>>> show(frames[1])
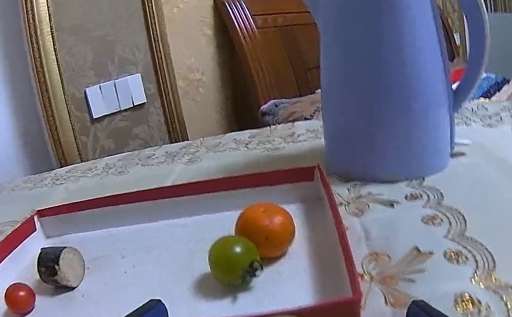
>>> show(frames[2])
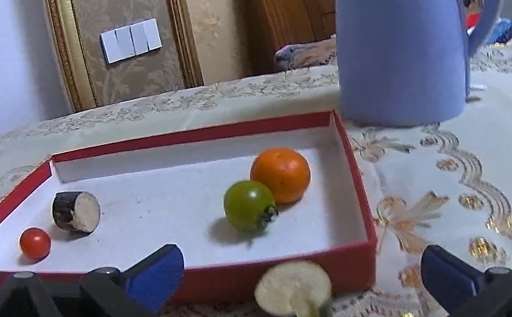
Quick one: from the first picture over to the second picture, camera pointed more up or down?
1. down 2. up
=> 1
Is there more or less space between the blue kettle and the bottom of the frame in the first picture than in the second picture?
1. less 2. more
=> 1
